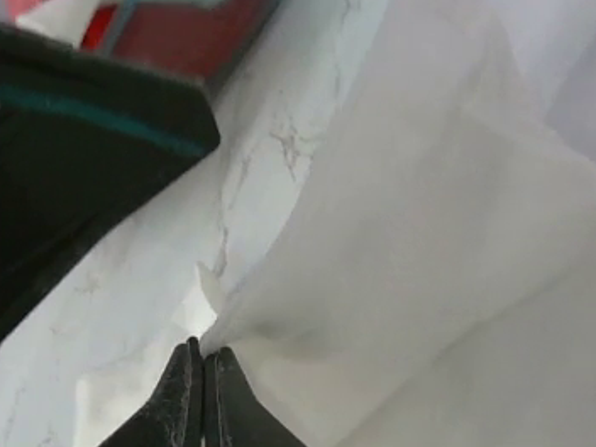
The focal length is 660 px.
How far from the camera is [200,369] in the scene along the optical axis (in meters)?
0.122

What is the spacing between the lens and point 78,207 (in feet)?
0.339

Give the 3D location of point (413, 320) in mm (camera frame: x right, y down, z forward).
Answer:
(33, 29, 198)

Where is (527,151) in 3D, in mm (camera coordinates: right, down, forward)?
(63, -20, 193)

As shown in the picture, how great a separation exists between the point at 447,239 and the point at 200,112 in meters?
0.105

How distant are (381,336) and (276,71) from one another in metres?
0.160

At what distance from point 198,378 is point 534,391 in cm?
9.6

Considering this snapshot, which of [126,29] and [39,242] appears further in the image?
[126,29]

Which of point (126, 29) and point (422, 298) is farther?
point (126, 29)

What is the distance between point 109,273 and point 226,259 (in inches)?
5.20

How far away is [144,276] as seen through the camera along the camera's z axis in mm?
364

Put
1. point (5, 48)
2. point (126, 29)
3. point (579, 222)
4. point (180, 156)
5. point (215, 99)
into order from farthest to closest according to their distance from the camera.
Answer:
point (215, 99) > point (126, 29) > point (579, 222) > point (180, 156) > point (5, 48)

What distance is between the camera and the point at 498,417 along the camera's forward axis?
178 mm

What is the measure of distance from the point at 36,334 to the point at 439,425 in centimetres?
38.1

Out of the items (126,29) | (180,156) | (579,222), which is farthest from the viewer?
(126,29)

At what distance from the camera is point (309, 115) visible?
0.938ft

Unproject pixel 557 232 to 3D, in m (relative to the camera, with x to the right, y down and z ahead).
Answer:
(0.066, 0.003, 0.178)

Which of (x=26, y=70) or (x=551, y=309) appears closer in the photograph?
(x=26, y=70)

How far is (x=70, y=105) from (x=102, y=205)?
0.68 inches

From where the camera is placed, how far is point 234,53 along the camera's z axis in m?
0.332

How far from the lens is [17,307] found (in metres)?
0.096

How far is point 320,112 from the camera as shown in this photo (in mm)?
280

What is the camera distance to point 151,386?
0.276m
